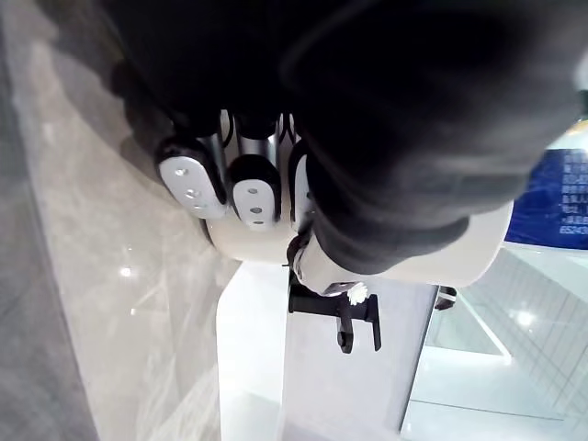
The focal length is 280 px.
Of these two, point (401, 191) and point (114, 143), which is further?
point (114, 143)

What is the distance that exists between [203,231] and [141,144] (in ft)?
0.223

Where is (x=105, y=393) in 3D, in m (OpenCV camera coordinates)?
(-0.063, 0.051, 0.089)

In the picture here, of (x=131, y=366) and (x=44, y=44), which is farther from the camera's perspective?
(x=131, y=366)

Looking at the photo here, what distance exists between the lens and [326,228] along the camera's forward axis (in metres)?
0.081

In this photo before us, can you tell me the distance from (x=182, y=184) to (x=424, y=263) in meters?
0.126

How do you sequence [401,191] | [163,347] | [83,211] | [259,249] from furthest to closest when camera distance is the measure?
[259,249]
[163,347]
[83,211]
[401,191]

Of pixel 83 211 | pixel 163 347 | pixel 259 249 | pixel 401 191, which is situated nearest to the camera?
pixel 401 191

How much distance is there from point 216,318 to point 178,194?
0.116 meters

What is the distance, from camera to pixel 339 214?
0.231 feet

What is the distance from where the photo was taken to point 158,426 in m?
0.128

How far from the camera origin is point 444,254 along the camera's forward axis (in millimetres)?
146

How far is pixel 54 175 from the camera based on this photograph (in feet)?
0.237

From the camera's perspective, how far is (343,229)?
74 mm

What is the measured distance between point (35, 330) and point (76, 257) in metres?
0.019

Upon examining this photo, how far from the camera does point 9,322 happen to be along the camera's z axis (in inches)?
2.35

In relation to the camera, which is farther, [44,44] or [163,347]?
[163,347]

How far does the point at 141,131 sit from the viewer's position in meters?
0.101

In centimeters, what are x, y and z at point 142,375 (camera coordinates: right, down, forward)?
(-6.2, 5.5, 10.8)

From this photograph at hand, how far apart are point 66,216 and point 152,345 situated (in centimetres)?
6.3

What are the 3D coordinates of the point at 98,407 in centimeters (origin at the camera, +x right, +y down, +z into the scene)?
(-6.4, 5.5, 8.7)

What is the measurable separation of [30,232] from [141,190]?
5.3cm

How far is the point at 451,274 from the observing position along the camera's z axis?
0.153 meters
